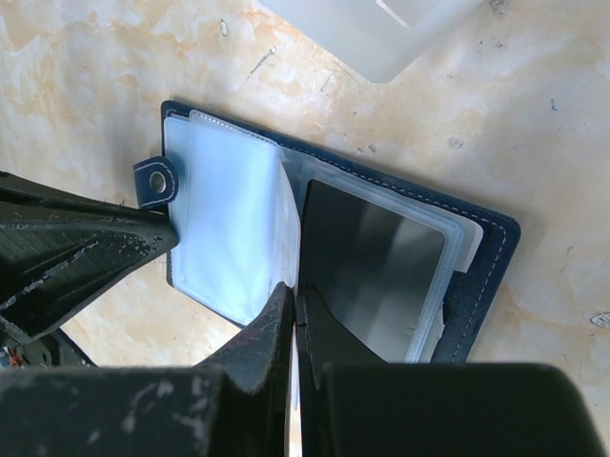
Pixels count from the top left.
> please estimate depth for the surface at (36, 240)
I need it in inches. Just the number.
7.0
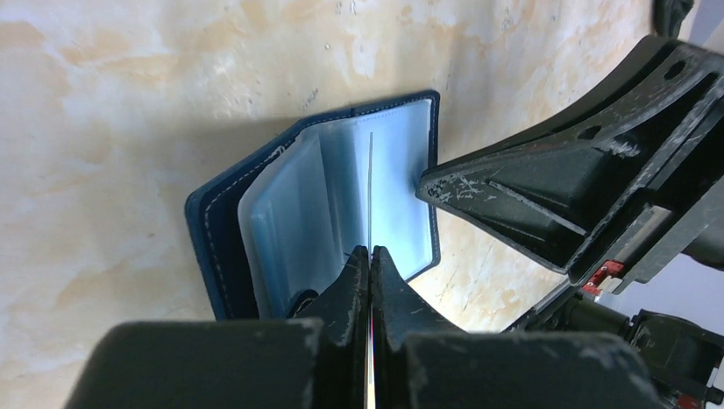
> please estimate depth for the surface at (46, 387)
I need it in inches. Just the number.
4.7
